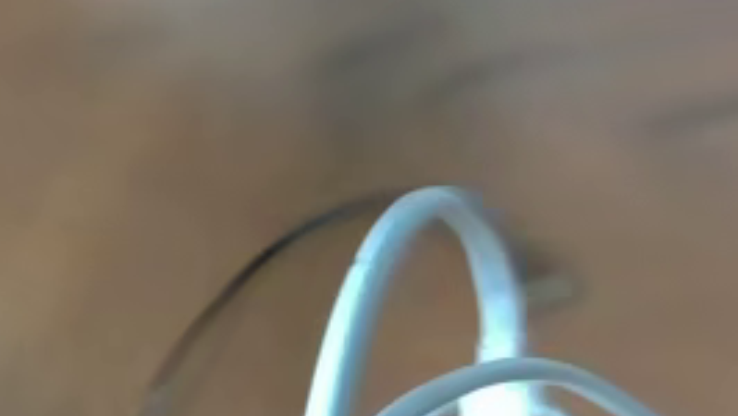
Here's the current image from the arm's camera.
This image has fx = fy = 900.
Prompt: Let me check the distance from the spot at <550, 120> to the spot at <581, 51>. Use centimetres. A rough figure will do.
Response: They're about 4 centimetres apart.

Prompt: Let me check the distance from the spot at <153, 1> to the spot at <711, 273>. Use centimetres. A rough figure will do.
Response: They're about 46 centimetres apart.

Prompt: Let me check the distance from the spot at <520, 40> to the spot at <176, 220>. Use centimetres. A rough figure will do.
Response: They're about 22 centimetres apart.

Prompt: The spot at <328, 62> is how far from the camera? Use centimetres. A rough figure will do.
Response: Estimated at 53 centimetres.

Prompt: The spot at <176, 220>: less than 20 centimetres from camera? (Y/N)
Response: N.

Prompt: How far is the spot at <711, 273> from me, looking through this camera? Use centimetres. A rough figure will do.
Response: Roughly 36 centimetres from the viewpoint.

